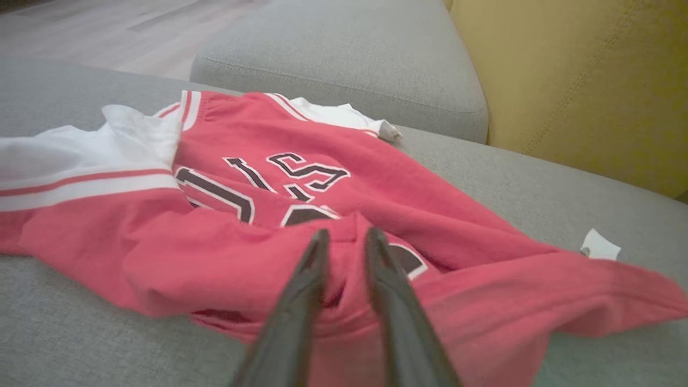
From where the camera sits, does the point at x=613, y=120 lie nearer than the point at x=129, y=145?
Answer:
no
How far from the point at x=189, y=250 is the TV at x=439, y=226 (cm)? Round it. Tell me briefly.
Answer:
There isn't a TV in this view.
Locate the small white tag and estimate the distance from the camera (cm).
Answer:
x=599, y=244, 21cm
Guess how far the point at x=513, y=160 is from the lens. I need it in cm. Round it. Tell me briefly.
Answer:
The point at x=513, y=160 has a depth from the camera of 29cm.
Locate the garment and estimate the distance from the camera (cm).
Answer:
x=301, y=161, 20cm
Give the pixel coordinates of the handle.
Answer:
I'd need a view that shows the handle, and this one doesn't.
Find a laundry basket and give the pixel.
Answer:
I can't spot any laundry basket.
